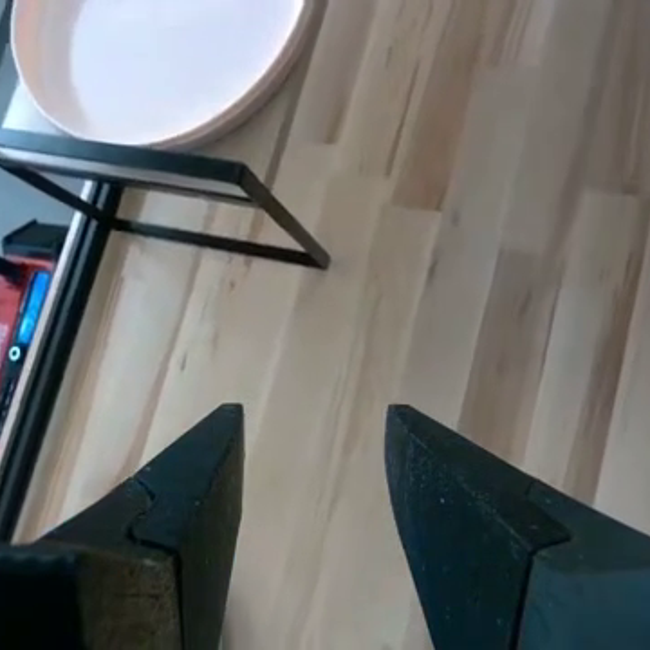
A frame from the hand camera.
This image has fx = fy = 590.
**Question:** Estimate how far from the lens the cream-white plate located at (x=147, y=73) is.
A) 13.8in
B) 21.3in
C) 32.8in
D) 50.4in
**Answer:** A) 13.8in

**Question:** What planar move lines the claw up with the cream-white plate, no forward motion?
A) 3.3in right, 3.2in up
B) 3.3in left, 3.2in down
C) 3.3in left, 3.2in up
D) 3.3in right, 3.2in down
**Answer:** C) 3.3in left, 3.2in up

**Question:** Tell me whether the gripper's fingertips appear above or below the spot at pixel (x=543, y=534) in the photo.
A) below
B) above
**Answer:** B) above

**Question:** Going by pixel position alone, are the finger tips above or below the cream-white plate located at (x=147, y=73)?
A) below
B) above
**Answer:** A) below

